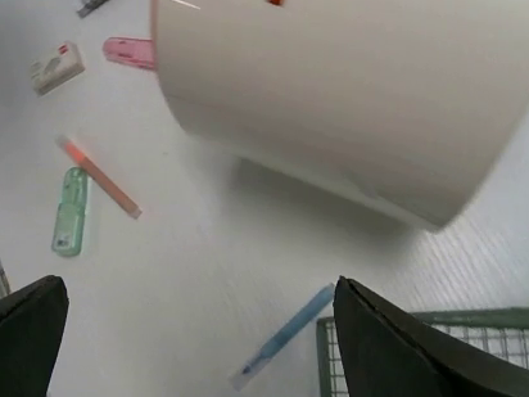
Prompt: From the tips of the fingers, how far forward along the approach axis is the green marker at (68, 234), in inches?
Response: about 8.7 in

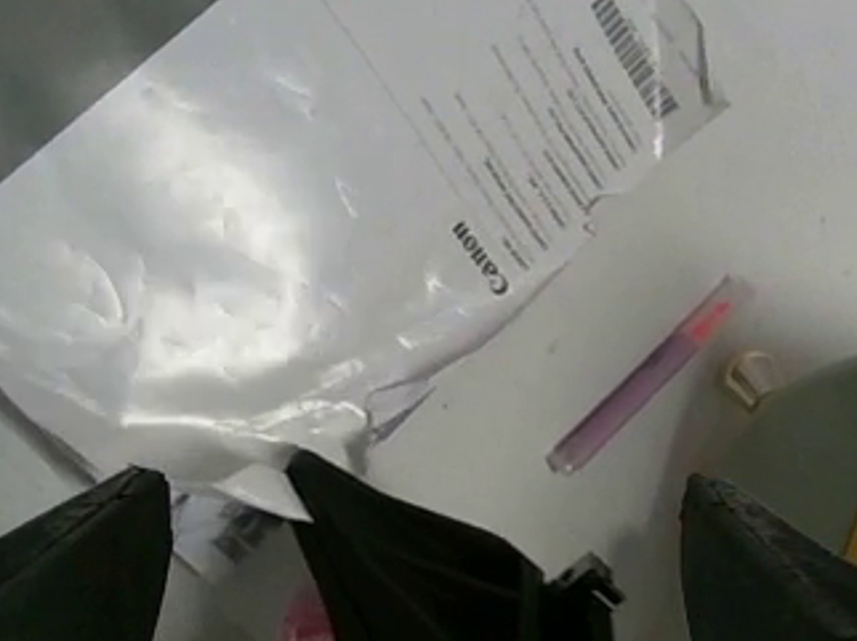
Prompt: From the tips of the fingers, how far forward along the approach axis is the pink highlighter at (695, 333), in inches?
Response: about 8.8 in

